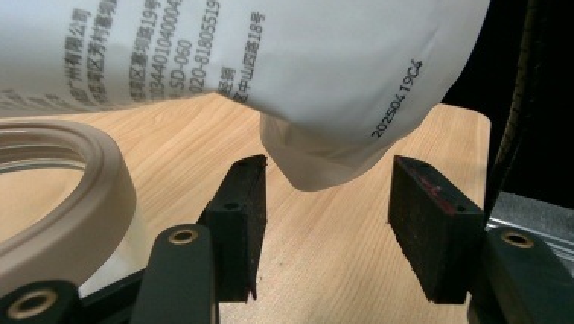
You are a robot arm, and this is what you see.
Input: does pixel (171, 198) sit further than 300 millimeters away from the lens
Output: No.
Input: What is the depth value of pixel (271, 233)? (Unit: millimetres) A rough figure will do.
Output: About 198 millimeters.
Input: How far is pixel (363, 276) away from pixel (460, 298)? (Unit: millimetres) A rough figure will do.
Output: About 102 millimeters.
Input: At what distance from the camera does pixel (363, 276) appear? (Unit: millimetres) A rough figure will do.
Output: About 173 millimeters.
Input: Can you measure pixel (181, 221) to pixel (171, 198)? (Unit: millimetres) A rough figure will do.
Output: About 25 millimeters.
Input: distance pixel (271, 233) and pixel (61, 183)
(Unit: millimetres) A rough figure will do.
Output: About 159 millimeters.
Input: Estimate depth: pixel (460, 298). (Unit: millimetres) A rough figure will do.
Output: About 75 millimeters.
Input: What's the additional depth of pixel (181, 221) compared with pixel (14, 154)? (Unit: millimetres) A rough figure will do.
Output: About 96 millimeters.
